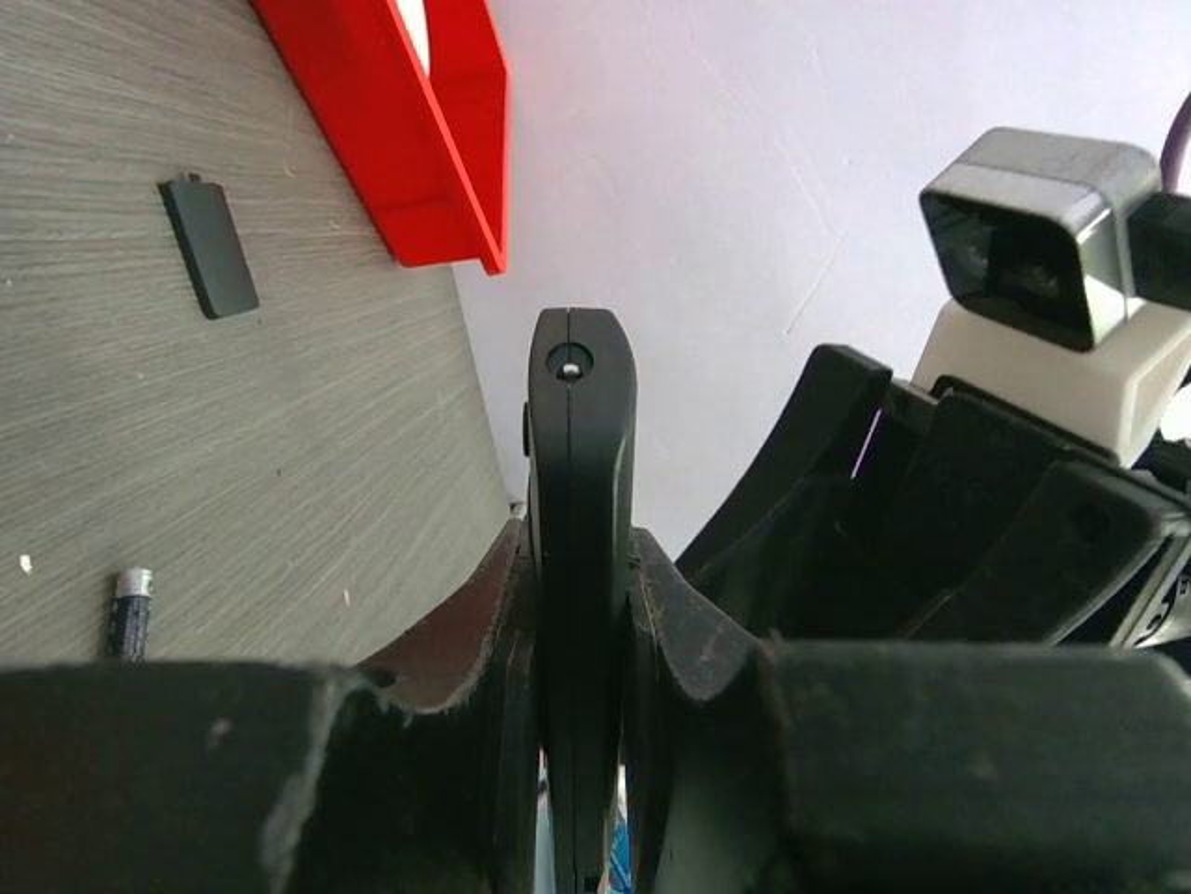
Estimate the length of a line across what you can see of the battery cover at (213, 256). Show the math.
True size ≈ 5.9 cm
Edges: (186, 175), (233, 315)
Size in the image = √((233 - 186)² + (315 - 175)²) = 148 px
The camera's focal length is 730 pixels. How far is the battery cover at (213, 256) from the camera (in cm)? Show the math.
Distance from the camera = focal length · true size / size in the image = 730 · 5.9 / 148 = 29.1 cm
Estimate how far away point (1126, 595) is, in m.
0.142
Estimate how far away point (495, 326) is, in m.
0.751
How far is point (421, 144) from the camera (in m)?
0.444
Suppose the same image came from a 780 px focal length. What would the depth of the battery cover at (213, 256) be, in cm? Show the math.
Distance from the camera = focal length · true size / size in the image = 780 · 5.9 / 148 = 31.1 cm
